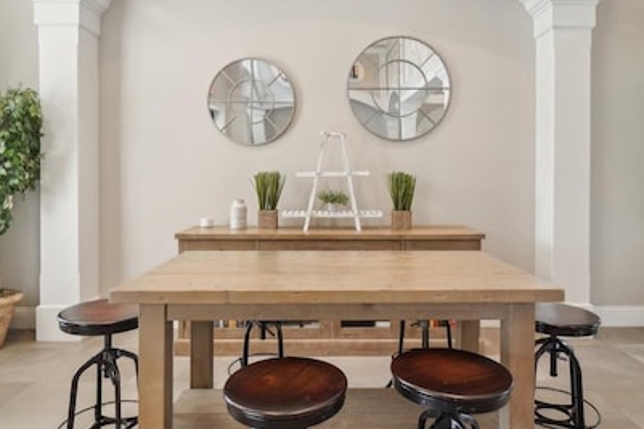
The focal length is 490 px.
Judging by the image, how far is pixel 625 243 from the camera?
13.8 ft

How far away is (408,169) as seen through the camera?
4301mm

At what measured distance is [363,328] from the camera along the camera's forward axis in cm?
381

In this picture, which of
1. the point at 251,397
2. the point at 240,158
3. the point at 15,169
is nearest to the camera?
the point at 251,397

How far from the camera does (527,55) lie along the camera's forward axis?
4.21m

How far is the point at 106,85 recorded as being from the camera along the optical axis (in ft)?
14.2

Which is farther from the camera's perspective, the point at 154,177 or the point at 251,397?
the point at 154,177

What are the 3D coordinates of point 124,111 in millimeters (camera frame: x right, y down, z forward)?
(-1726, -908, 4329)

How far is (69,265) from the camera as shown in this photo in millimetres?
4088

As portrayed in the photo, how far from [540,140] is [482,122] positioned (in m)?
0.51

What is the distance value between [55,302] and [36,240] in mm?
646

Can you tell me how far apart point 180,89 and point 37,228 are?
5.69ft

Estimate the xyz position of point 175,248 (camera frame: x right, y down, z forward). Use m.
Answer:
(-1.29, 0.29, 4.42)

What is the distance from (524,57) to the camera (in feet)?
13.8

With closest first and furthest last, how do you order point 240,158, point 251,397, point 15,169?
point 251,397, point 15,169, point 240,158

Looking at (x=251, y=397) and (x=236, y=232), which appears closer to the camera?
(x=251, y=397)

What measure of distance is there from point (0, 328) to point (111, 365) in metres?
2.30

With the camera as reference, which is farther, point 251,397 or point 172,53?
point 172,53

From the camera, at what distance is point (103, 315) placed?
227 centimetres

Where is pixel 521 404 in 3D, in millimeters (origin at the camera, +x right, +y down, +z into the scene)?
(772, 729, 1909)

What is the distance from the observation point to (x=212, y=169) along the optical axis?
4.34 m

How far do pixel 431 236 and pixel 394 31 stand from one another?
187 cm

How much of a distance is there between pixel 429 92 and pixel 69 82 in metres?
2.99
